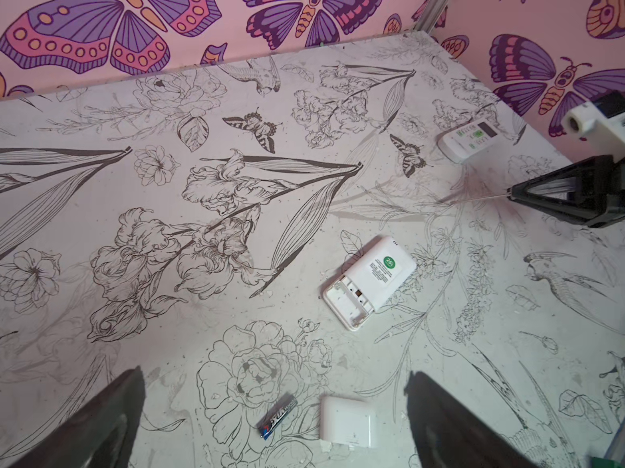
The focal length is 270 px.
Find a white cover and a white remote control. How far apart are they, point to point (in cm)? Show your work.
White cover: at (348, 422), depth ≈ 25.5 cm
White remote control: at (369, 281), depth ≈ 32.0 cm
Gap in the image plane ≈ 12.2 cm
Depth gap = 32.0 - 25.5 = 6.5 cm
Distance = √(gap in the image plane² + depth gap²) = √(12.2² + 6.5²) = 13.8 cm
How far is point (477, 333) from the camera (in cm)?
33.7
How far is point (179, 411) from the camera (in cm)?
24.5
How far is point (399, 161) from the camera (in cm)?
45.5
